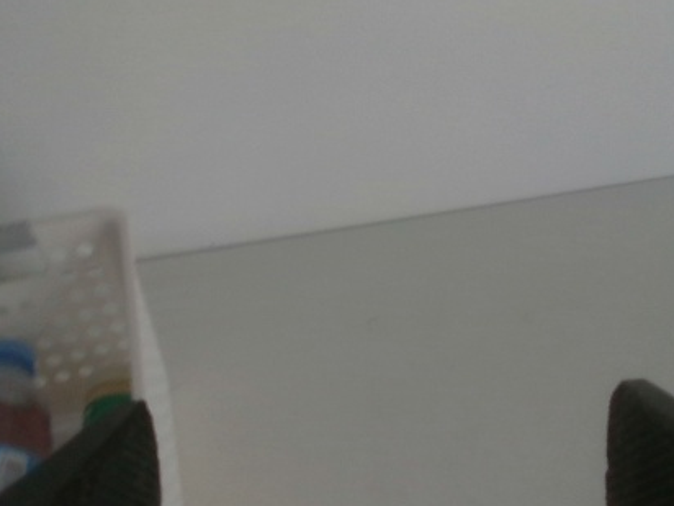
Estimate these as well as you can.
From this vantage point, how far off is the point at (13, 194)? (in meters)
roughly 0.565 meters

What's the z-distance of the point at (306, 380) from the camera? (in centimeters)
roughly 53.3 centimeters

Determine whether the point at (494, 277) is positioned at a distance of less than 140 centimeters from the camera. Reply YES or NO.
YES

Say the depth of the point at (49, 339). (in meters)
roughly 0.487 meters

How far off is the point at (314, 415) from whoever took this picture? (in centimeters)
roughly 50.9 centimeters

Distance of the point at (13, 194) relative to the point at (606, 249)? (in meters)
roughly 0.468 meters

